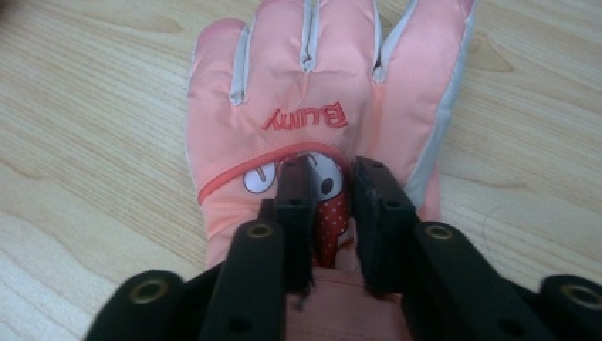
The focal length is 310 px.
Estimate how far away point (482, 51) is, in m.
0.165
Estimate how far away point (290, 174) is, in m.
0.087
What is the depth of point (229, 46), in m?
0.112
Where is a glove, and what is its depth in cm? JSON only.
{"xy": [305, 88], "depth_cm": 9.8}
